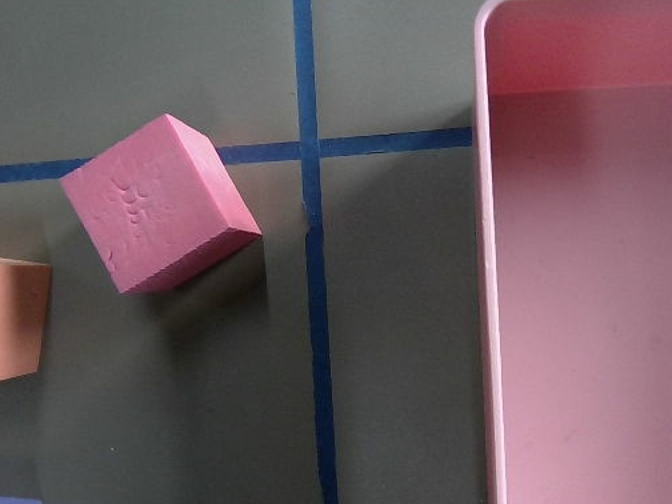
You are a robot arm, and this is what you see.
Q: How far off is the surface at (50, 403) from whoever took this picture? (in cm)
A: The depth is 35.1 centimetres.
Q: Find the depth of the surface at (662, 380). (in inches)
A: Maybe 12.1 inches.
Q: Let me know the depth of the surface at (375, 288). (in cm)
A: 32.9 centimetres or so.
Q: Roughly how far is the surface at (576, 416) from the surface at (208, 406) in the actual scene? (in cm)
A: Close to 19.4 centimetres.
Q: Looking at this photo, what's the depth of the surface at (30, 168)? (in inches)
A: It's about 14.0 inches away.
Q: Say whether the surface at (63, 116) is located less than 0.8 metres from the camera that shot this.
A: yep
